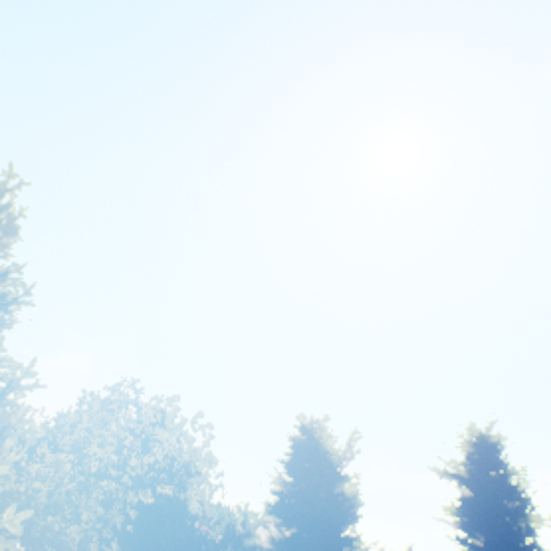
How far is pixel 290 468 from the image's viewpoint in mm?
28634

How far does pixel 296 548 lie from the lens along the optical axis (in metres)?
26.8

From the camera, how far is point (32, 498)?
26.3 m

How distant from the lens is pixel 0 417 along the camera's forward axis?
1386 centimetres

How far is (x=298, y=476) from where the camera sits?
28365 mm

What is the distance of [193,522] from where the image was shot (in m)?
55.5

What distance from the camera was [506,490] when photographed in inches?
1966

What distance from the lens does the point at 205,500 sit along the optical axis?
54.1 m

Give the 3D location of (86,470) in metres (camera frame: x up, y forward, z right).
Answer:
(-9.01, 27.20, -8.66)

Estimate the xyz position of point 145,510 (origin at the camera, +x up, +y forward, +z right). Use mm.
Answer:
(-19600, 49651, -10743)

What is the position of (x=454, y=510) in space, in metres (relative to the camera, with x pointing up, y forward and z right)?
(-18.64, 51.10, 13.58)

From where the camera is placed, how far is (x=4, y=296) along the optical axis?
14.8 metres
